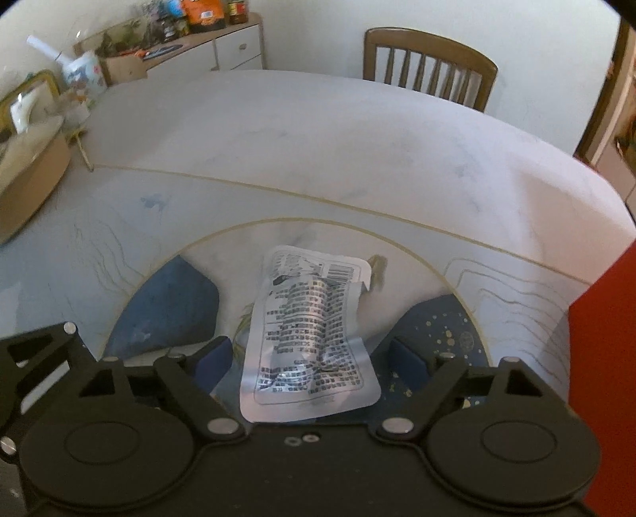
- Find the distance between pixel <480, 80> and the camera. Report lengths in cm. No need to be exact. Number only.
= 68
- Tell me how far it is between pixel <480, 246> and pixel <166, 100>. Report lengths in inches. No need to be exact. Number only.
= 19
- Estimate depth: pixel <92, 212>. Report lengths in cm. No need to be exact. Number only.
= 23
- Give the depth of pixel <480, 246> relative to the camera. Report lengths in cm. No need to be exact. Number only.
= 21
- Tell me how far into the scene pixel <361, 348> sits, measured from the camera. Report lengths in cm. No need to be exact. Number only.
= 15
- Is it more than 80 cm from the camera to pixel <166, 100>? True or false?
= false
